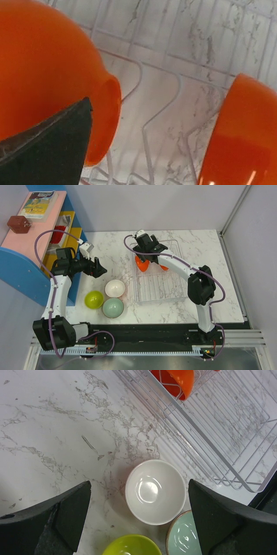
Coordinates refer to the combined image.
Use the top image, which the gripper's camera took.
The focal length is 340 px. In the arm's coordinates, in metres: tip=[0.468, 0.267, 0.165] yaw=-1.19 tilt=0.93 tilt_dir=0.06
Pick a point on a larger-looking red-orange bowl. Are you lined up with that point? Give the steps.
Larger-looking red-orange bowl: at (5, 83)
Going straight down, the gripper lands at: (119, 88)
Offset right in the image ≈ -0.071 m
Offset up in the image ≈ 0.012 m
Image right, in the arm's axes = (cos(yaw), sin(yaw)) = (cos(-1.19), sin(-1.19)) = (0.372, -0.928)
Image up, in the arm's axes = (-sin(yaw), cos(yaw)) = (0.928, 0.372)
Move = offset right × image right + offset up × image up = -0.071 × (0.372, -0.928) + 0.012 × (0.928, 0.372) = (-0.015, 0.070) m
Goal = tip + move = (0.468, 0.267) + (-0.015, 0.070) = (0.453, 0.337) m
Length of the move = √((-0.015)² + 0.070²) = 0.072 m
Lined up (within 0.02 m)? 0.072 ≥ 0.02, so no
